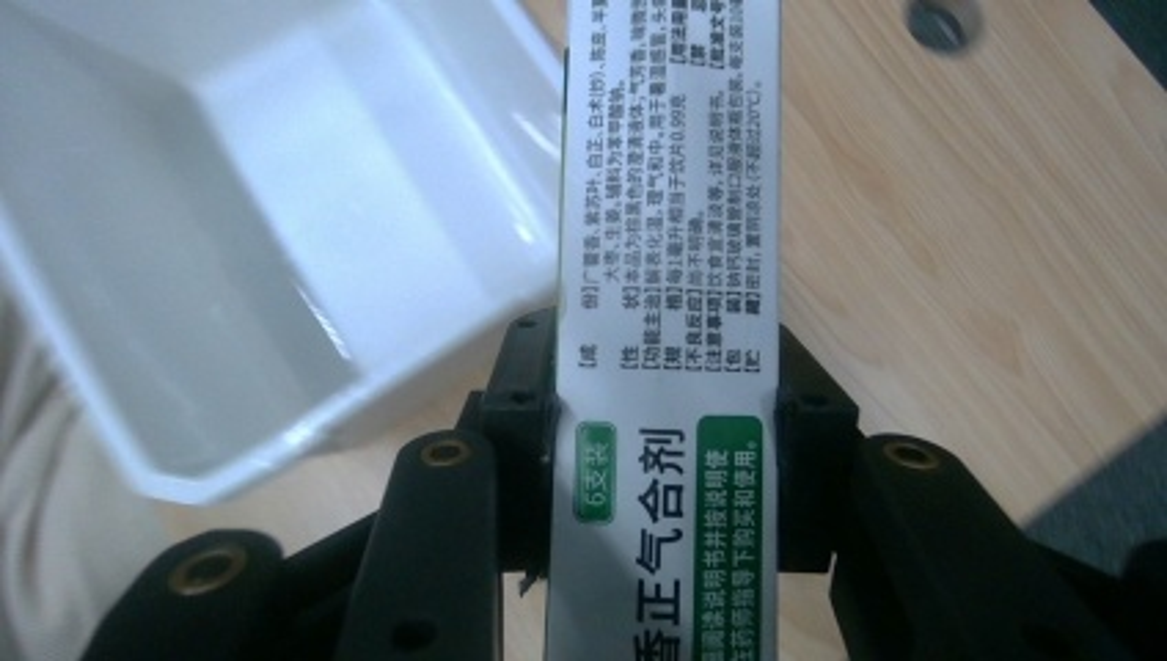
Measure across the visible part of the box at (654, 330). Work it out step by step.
Physical size ~ 3.0 cm
Edges: (558, 329), (778, 332)
Size in pixels = sqrt((778 - 558)**2 + (332 - 329)**2) = 220 px
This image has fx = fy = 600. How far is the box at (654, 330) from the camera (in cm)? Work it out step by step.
Depth = focal length * physical size / size in pixels = 600 * 3.0 / 220 = 8.2 cm
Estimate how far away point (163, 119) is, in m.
0.32
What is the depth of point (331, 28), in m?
0.34
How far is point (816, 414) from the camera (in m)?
0.08
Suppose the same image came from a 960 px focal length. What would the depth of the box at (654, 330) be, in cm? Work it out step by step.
Depth = focal length * physical size / size in pixels = 960 * 3.0 / 220 = 13.1 cm
